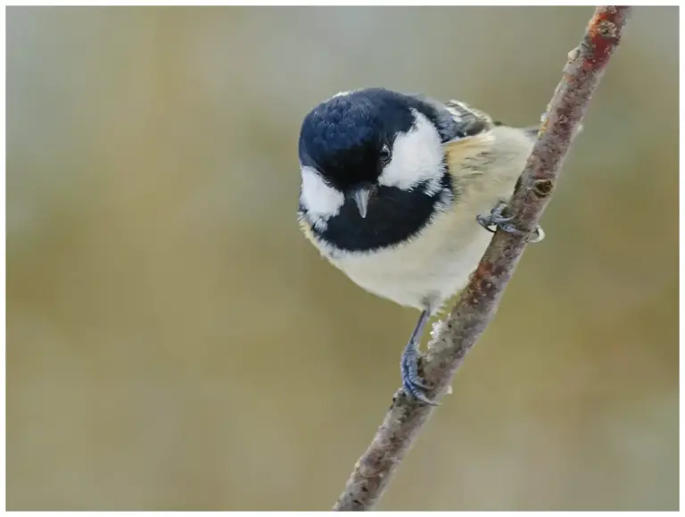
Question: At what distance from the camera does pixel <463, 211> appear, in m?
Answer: ~0.175 m

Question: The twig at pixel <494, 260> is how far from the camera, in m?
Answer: ~0.162 m

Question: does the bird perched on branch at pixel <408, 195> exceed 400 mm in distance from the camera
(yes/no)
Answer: No

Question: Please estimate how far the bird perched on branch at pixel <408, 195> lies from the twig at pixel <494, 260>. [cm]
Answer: ~1.9 cm

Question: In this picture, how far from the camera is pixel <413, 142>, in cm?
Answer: ~17.6 cm

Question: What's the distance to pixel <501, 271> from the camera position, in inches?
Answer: ~6.4 in

